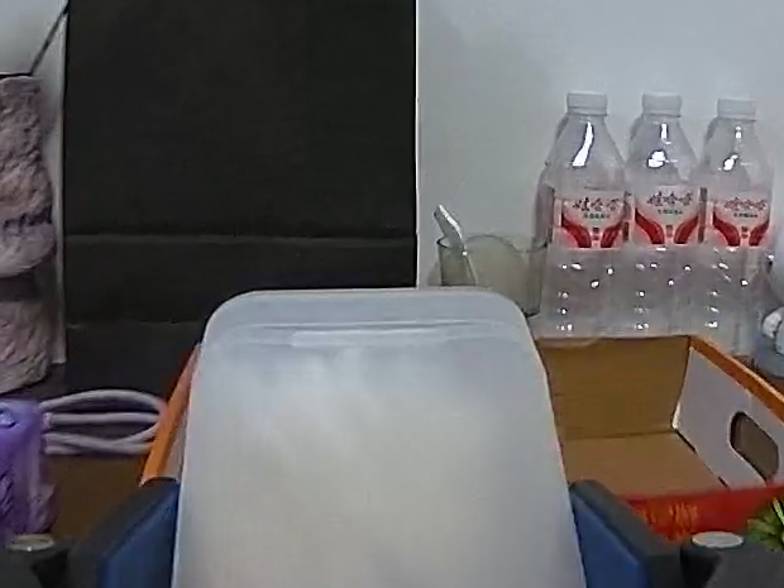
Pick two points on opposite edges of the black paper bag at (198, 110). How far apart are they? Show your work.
True size: about 24.8 cm
Edges: (61, 110), (417, 110)
Size in pixels = 417 - 61 = 356 px
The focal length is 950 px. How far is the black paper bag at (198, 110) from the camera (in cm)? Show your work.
Distance from the camera = focal length * true size / size in pixels = 950 * 24.8 / 356 = 66.2 cm
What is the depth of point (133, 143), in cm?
63.7
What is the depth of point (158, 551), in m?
0.124
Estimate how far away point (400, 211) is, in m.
0.649
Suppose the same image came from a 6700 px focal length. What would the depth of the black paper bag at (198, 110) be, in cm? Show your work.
Distance from the camera = focal length * true size / size in pixels = 6700 * 24.8 / 356 = 466.7 cm
